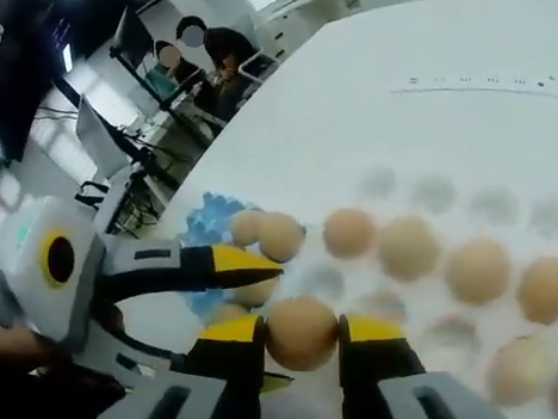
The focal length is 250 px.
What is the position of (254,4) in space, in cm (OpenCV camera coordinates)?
(-57.3, -387.1, 358.4)

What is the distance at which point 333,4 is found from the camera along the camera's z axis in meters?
2.477

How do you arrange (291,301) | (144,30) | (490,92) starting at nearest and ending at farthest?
1. (291,301)
2. (490,92)
3. (144,30)

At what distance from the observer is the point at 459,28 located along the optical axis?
1.025 feet

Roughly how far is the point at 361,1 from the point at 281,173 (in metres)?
2.601

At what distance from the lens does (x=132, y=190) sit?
55.0 cm

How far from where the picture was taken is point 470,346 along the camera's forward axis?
0.098 metres

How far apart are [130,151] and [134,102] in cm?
369.0

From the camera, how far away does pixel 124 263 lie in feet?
0.469

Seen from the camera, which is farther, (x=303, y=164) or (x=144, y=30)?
(x=144, y=30)

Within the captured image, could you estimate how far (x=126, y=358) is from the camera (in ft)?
0.351

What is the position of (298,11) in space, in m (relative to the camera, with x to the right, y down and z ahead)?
(0.176, -2.348, 2.299)

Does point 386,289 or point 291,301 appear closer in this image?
point 291,301

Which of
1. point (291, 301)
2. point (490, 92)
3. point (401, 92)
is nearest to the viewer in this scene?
point (291, 301)

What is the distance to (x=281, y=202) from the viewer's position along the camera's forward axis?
32.7cm

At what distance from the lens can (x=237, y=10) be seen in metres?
3.298

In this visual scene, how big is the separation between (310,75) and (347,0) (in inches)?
132.48

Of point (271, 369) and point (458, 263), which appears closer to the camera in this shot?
point (458, 263)

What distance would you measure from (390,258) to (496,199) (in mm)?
95

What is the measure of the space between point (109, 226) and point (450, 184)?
63.3 cm

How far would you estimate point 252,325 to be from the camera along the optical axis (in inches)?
3.75

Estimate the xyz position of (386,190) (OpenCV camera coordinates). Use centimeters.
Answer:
(9.3, -1.6, 20.2)

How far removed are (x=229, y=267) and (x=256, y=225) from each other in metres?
0.105
